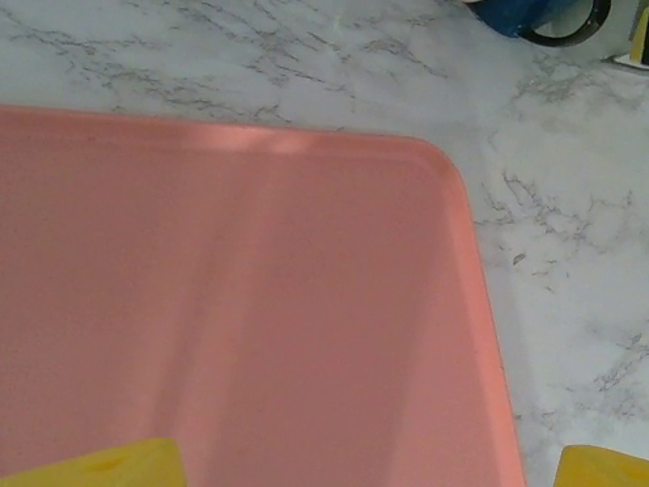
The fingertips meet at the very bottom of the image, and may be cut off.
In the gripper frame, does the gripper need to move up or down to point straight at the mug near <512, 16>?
In gripper coordinates, the vertical direction toward the mug near <512, 16> is up.

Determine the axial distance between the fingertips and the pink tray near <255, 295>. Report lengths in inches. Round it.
6 in ahead.

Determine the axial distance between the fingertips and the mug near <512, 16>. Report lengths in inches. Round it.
14 in ahead.

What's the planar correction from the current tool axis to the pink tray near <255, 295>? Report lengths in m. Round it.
In the end effector's frame, pointing the fingers straight at the pink tray near <255, 295> calls for a shift of 0.06 m to the left and 0.05 m down.

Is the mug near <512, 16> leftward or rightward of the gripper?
I'm going with right.

